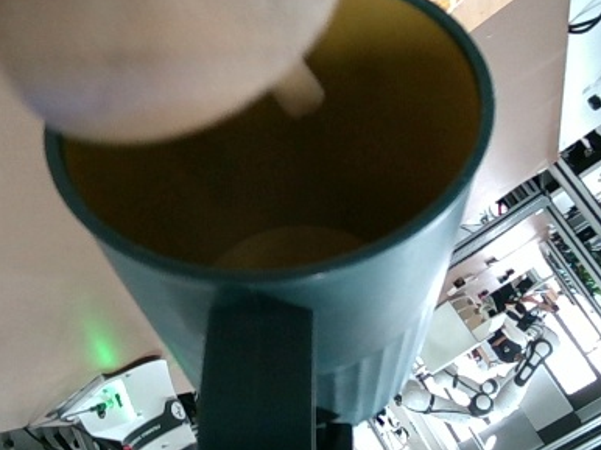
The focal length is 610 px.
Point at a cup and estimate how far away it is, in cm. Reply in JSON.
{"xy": [281, 245], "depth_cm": 19.1}
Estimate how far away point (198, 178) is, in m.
0.164
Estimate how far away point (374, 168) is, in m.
0.163
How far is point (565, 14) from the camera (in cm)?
82.4
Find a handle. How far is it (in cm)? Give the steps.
Location: (256, 388)
Opposite edges: (200, 418), (314, 415)
Apparent size = √((314 - 200)² + (418 - 415)²) = 114 px
Real size ≈ 1.7 cm
Depth = focal length · real size / apparent size = 610 · 1.7 / 114 = 9.1 cm
